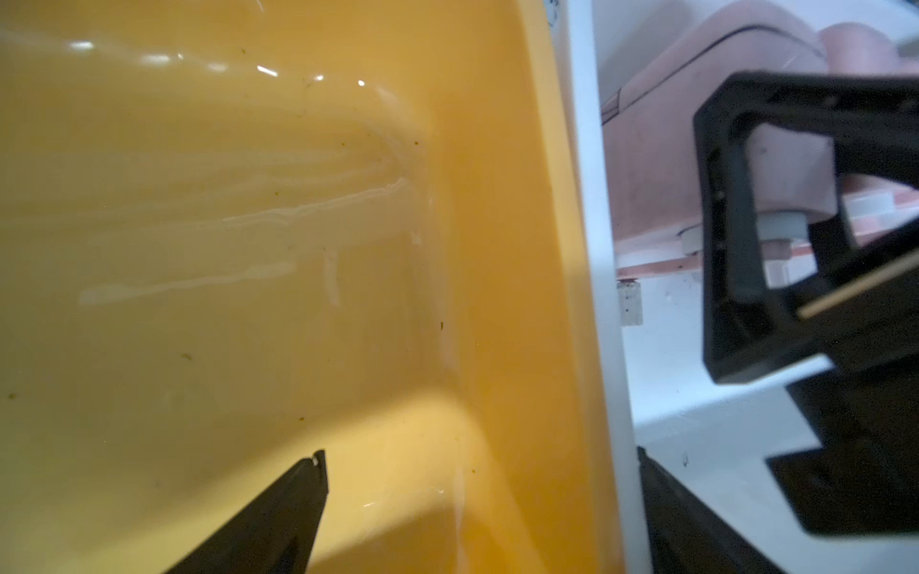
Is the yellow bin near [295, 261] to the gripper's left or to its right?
left
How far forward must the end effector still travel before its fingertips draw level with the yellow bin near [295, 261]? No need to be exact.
4 centimeters
